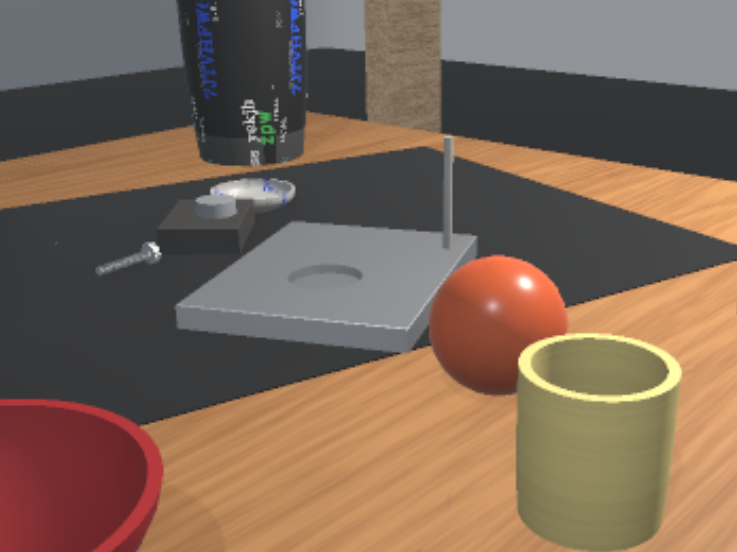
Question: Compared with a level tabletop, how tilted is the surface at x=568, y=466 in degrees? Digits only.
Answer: 89

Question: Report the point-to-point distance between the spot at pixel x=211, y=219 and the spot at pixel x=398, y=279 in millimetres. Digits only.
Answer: 149

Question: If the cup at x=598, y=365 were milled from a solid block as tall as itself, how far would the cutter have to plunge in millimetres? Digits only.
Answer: 50

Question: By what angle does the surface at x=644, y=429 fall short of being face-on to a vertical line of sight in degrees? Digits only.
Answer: 89

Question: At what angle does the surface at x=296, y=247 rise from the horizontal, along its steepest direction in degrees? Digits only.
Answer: 0

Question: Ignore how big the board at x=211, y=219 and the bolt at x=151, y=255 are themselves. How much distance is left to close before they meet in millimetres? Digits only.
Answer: 11

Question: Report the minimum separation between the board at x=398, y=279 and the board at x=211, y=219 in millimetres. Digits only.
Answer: 20

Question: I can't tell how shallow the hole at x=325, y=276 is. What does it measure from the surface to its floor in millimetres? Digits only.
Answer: 5

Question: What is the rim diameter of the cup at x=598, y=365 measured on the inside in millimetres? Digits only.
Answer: 43

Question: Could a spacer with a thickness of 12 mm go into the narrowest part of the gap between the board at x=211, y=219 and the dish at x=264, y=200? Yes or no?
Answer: no

